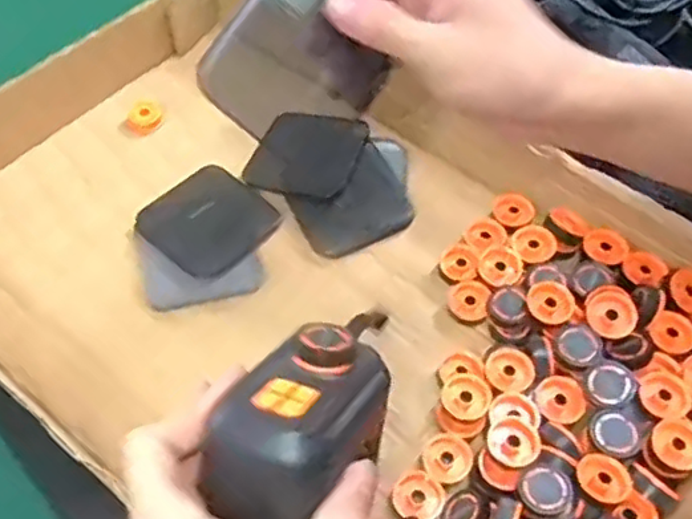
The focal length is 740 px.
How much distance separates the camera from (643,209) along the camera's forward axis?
46.8 centimetres

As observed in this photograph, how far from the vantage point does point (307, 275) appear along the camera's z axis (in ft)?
1.55

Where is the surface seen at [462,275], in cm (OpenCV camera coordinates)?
(7.1, 1.0, 45.9)

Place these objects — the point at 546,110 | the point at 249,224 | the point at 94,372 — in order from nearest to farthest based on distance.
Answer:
the point at 546,110 < the point at 94,372 < the point at 249,224

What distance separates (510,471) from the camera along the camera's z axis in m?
0.38

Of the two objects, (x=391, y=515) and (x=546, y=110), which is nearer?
(x=546, y=110)

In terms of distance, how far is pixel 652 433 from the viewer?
38.8cm

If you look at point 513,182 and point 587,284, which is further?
point 513,182

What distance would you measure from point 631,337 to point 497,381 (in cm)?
7.6

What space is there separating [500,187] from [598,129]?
0.17 metres

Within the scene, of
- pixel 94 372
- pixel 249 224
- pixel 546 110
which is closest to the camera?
pixel 546 110

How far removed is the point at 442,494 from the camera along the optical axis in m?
0.39

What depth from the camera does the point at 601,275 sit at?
44.1cm

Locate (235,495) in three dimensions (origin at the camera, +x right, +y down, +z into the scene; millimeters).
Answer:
(-42, 91, 282)

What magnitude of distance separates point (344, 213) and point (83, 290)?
0.17m

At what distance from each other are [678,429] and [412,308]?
15.8 centimetres

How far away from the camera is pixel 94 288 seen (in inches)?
17.83

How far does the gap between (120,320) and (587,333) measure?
27.0 centimetres

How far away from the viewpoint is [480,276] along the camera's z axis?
17.68 inches

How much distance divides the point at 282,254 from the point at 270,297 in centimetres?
3.2

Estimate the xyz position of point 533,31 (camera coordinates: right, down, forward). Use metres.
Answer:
(0.080, -0.098, 0.326)

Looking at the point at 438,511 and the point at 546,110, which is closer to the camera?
the point at 546,110

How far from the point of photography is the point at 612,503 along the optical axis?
0.36 m
